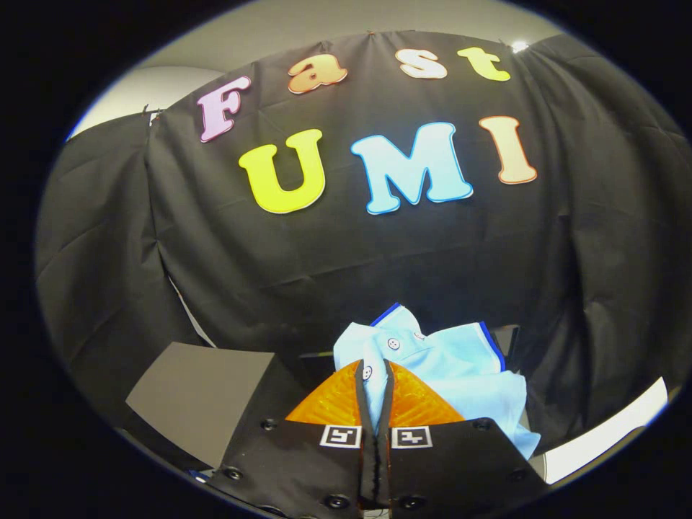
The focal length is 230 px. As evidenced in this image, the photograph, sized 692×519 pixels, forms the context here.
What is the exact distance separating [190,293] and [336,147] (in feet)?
2.84

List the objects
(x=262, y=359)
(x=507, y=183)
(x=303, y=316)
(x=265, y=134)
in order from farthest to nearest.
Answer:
(x=303, y=316)
(x=265, y=134)
(x=507, y=183)
(x=262, y=359)

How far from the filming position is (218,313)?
0.86m

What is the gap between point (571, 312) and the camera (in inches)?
22.35

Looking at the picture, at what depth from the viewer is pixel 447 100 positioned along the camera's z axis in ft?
1.76

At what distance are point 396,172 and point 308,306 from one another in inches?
25.68

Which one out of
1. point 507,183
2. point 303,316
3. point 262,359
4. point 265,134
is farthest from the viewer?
point 303,316

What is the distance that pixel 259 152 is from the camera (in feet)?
2.38

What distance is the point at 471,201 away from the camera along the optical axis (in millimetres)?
652

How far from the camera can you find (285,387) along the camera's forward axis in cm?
37.7

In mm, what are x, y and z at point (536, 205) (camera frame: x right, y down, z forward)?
(652, -225, 583)

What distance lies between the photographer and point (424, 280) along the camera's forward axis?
2.581 ft

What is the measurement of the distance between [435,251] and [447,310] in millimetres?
277

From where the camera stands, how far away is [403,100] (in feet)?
1.89

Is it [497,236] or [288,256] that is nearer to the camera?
[497,236]

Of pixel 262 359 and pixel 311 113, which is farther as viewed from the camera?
pixel 311 113

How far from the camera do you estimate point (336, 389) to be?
10.2cm

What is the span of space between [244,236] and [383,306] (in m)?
0.61

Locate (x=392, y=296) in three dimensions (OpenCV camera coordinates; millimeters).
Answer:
(170, 158, 838)

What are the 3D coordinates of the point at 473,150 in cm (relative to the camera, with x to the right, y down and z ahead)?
(39.3, -41.3, 58.6)

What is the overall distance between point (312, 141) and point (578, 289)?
1.17m

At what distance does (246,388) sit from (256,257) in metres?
0.63
